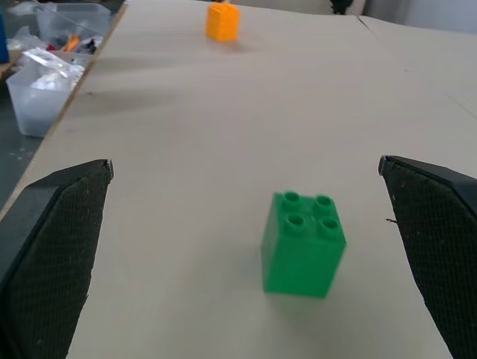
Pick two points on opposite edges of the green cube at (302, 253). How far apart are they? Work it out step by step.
True size ≈ 4.7 cm
Edge pixels: (298, 294), (309, 196)
Size in the image = √((309 − 298)² + (294 − 196)²) = 99 px
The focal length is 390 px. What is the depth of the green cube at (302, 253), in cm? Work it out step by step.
Depth = focal length × true size / size in the image = 390 × 4.7 / 99 = 18.5 cm
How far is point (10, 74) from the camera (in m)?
1.418
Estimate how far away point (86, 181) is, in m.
0.085
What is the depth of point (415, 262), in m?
0.086
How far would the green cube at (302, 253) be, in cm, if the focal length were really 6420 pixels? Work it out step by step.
Depth = focal length × true size / size in the image = 6420 × 4.7 / 99 = 304.8 cm
